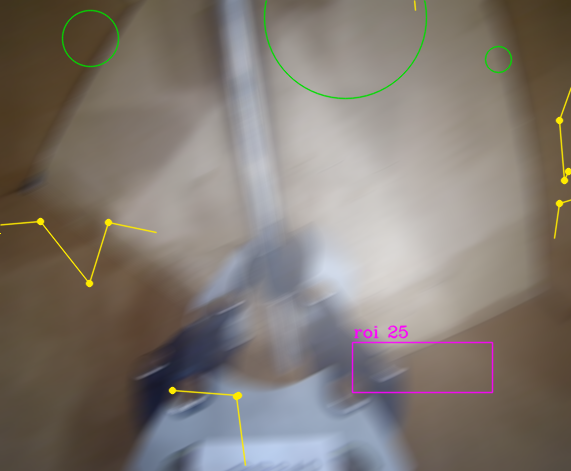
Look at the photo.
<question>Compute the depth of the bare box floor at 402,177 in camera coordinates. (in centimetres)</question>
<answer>11.1 cm</answer>
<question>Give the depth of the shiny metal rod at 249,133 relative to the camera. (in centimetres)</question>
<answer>8.6 cm</answer>
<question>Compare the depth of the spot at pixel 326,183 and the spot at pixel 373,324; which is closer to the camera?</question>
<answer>The spot at pixel 326,183</answer>
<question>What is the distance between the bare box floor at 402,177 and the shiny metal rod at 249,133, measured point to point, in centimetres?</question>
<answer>8.2 cm</answer>
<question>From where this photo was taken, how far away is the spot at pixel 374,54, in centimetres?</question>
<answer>8.3 cm</answer>
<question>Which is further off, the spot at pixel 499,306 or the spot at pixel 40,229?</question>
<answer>The spot at pixel 499,306</answer>
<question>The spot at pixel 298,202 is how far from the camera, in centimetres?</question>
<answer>11.9 cm</answer>
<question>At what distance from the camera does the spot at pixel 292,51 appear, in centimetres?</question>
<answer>8.3 cm</answer>
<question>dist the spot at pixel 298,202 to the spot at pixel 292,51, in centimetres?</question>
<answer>6.7 cm</answer>
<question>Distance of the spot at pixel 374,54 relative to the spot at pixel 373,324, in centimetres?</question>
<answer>17.7 cm</answer>
